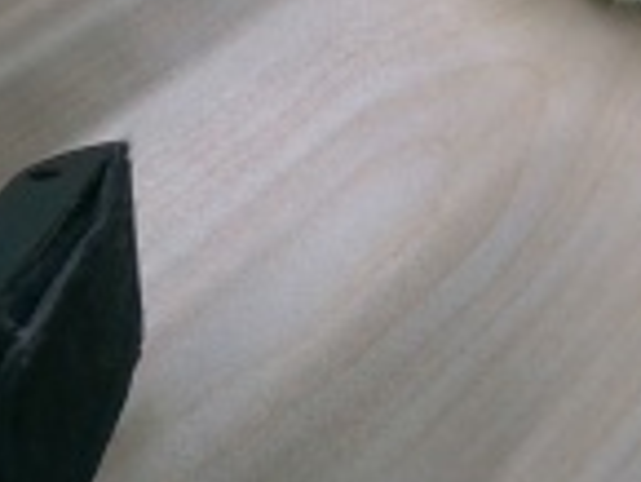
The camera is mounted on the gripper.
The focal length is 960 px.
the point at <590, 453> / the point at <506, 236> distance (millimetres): 31
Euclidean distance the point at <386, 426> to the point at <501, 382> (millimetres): 17
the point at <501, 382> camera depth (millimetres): 128
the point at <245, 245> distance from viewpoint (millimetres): 130
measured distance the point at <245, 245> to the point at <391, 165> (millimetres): 25
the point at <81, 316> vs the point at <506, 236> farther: point at <506, 236>
